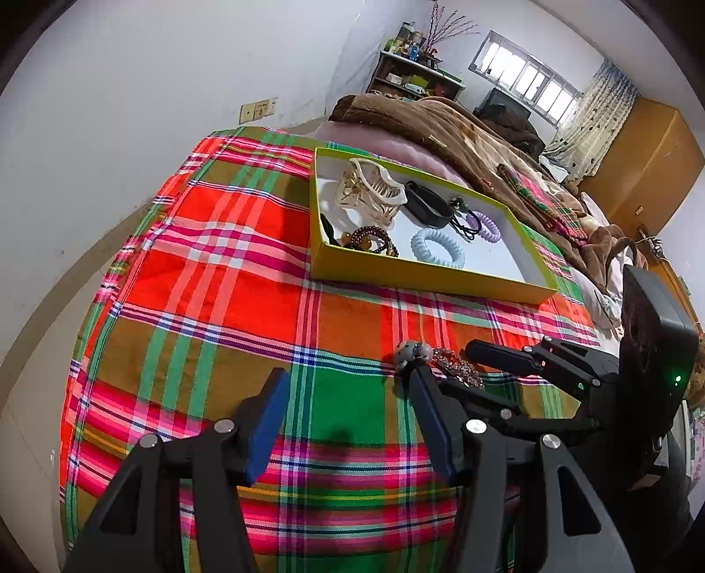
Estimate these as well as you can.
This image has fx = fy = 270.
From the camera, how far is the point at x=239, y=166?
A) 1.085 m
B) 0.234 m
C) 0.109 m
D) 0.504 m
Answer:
B
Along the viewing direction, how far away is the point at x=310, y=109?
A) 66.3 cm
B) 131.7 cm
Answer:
B
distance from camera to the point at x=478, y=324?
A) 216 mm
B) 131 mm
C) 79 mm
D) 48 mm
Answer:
A
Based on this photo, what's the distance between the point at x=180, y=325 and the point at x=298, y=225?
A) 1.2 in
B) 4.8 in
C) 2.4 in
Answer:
B
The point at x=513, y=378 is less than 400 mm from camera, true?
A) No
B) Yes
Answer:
B
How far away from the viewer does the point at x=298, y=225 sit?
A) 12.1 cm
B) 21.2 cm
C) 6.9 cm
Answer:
B
